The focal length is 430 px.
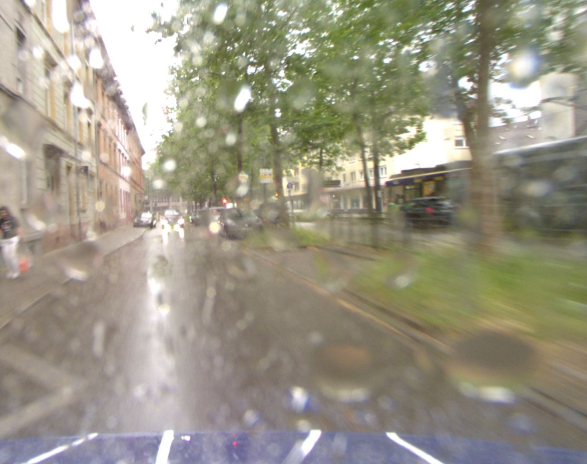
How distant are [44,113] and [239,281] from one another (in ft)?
32.3

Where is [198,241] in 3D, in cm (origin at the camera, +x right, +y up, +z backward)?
(-452, -47, -1982)

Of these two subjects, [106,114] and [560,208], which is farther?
[106,114]

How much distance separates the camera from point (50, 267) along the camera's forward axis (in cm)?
1090

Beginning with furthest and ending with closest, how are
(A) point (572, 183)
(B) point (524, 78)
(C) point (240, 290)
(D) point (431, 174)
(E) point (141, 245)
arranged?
(D) point (431, 174) → (B) point (524, 78) → (E) point (141, 245) → (A) point (572, 183) → (C) point (240, 290)

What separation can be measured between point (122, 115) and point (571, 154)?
111 feet

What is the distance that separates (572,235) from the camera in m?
16.3

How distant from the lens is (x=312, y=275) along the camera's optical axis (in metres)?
9.64

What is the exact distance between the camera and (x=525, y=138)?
63942 millimetres

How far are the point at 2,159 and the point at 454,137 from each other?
9.94m

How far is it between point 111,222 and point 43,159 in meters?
16.1

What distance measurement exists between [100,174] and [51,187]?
1020cm

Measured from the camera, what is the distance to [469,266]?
20.9 ft

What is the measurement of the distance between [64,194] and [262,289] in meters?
11.6

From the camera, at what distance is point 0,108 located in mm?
9457

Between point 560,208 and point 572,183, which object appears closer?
point 560,208

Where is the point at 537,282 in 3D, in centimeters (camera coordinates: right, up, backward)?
(268, -57, -620)

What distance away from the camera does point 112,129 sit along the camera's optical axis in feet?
104

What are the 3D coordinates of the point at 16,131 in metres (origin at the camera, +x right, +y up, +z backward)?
(-7.73, 2.81, -10.53)

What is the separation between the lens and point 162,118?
31.9m

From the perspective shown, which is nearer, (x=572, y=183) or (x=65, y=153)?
(x=65, y=153)

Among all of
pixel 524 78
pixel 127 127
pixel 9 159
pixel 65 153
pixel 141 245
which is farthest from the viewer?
pixel 127 127

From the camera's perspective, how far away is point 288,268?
10825 millimetres
